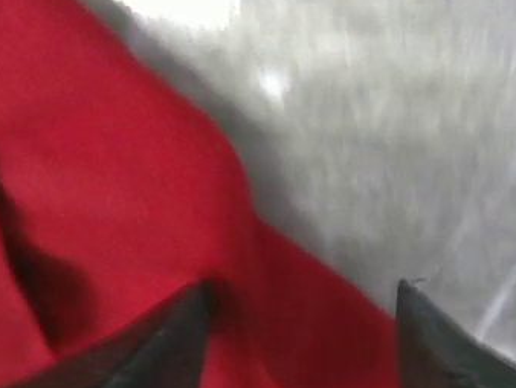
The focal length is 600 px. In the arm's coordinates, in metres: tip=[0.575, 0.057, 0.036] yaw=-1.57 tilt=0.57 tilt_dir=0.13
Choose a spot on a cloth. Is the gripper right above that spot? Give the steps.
Cloth: at (22, 191)
Where the gripper would land: (304, 277)
Gap right in the image ≈ -0.073 m
Gap up in the image ≈ 0.023 m
Image right, in the arm's axes = (cos(yaw), sin(yaw)) = (cos(-1.57), sin(-1.57)) = (0.001, -1.000)
Image up, in the arm's axes = (-sin(yaw), cos(yaw)) = (1.000, 0.001)
Move = gap right * image right + gap up * image up = -0.073 * (0.001, -1.000) + 0.023 * (1.000, 0.001) = (0.023, 0.073) m
Goal = tip + move = (0.575, 0.057) + (0.023, 0.073) = (0.598, 0.130) m
Distance to move = sqrt(0.023^2 + 0.073^2) = 0.077 m
Lined up (within 0.02 m)? 0.077 >= 0.02, so no
